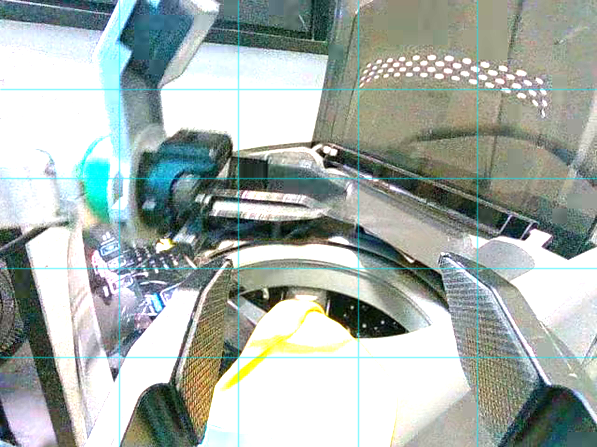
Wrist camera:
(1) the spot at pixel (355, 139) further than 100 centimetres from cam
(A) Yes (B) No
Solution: (B) No
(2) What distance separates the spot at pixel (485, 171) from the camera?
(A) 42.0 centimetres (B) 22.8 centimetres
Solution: (A) 42.0 centimetres
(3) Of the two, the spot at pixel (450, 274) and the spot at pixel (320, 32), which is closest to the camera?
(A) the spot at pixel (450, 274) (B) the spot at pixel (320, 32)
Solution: (A) the spot at pixel (450, 274)
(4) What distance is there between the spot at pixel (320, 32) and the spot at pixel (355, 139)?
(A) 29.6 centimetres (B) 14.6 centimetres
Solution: (A) 29.6 centimetres
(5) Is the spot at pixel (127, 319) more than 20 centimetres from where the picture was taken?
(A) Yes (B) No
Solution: (A) Yes
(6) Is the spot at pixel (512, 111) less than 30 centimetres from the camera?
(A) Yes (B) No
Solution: (B) No
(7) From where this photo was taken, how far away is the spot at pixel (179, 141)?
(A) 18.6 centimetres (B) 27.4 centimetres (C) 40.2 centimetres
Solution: (A) 18.6 centimetres
